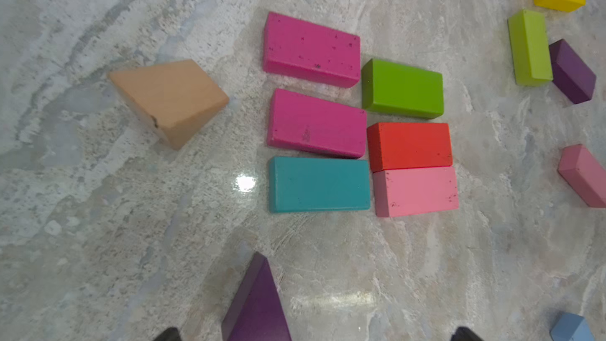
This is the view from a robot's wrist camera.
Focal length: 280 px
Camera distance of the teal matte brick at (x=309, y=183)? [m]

Somewhere near 0.161 m.

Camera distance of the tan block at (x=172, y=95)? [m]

Somewhere near 0.126 m.

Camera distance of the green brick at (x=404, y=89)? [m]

Somewhere near 0.193 m.

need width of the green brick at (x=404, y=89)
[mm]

Around 33 mm, I'd say.

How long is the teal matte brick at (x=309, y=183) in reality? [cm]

Roughly 6.2 cm at its longest.

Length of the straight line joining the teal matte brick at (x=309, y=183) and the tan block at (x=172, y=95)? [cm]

About 7.9 cm apart.

